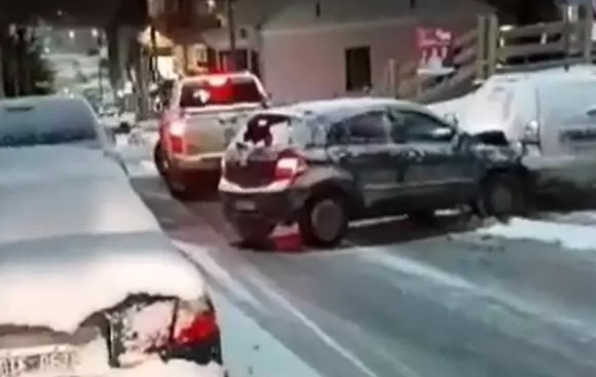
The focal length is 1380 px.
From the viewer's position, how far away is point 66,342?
6.16 metres

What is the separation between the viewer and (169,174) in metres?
22.0

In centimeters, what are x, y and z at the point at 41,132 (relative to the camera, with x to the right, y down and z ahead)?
(-262, -58, 1409)

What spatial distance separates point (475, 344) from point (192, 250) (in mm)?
6231

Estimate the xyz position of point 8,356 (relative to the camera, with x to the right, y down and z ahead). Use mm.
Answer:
(-1281, 747, 6102)

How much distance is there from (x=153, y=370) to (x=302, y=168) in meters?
9.13

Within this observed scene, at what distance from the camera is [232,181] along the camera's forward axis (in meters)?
16.1

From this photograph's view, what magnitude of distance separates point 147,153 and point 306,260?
18.7 m

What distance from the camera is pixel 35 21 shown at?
202 ft

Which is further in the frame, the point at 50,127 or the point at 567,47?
the point at 567,47

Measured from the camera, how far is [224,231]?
57.2 feet

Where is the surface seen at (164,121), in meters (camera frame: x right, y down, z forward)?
(-2.19, -1.10, 22.70)

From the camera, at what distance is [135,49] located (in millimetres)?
76587

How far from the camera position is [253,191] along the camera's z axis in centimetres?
1559

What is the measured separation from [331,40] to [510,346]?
4011 centimetres

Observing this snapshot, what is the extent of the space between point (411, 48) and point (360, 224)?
33711 mm

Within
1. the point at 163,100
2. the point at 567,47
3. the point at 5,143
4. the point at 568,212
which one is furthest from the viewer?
the point at 163,100

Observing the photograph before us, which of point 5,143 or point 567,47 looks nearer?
point 5,143

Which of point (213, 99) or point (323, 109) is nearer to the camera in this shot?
point (323, 109)

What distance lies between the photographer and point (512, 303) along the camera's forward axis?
1159 cm

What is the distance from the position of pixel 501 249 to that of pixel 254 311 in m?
3.54

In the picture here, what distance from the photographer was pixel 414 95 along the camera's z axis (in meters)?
36.6

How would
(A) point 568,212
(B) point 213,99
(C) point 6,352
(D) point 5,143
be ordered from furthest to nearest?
1. (B) point 213,99
2. (A) point 568,212
3. (D) point 5,143
4. (C) point 6,352
